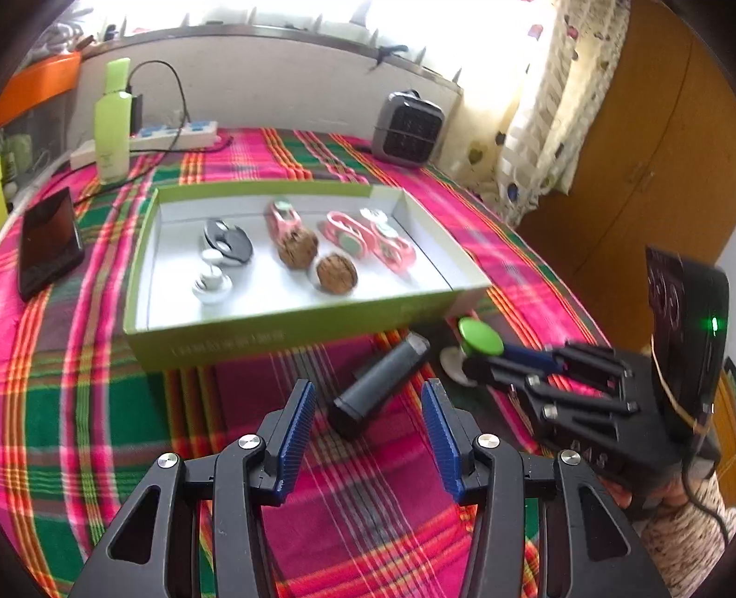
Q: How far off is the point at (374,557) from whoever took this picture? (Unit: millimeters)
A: around 91 mm
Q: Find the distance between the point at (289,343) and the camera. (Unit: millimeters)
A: around 152 mm
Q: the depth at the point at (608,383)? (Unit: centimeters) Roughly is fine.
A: around 13 cm
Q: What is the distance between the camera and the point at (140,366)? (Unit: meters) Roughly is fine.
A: around 0.12 m
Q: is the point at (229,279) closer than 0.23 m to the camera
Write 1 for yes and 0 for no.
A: 1
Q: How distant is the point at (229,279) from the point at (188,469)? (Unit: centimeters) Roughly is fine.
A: around 12 cm
